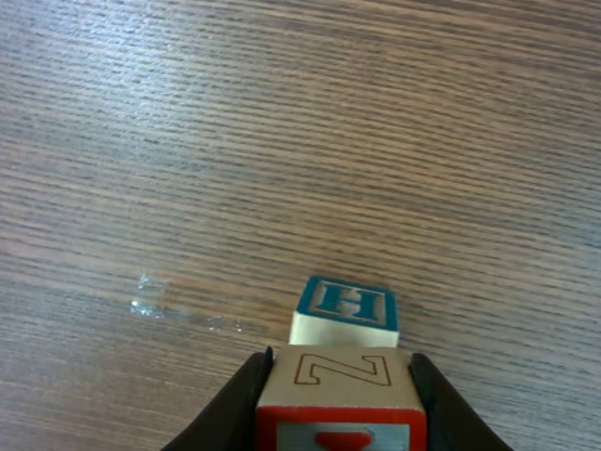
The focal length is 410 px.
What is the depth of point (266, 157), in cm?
13.2
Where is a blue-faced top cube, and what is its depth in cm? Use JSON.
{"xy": [351, 302], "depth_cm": 12.3}
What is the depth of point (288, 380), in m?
0.078
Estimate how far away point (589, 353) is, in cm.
14.3
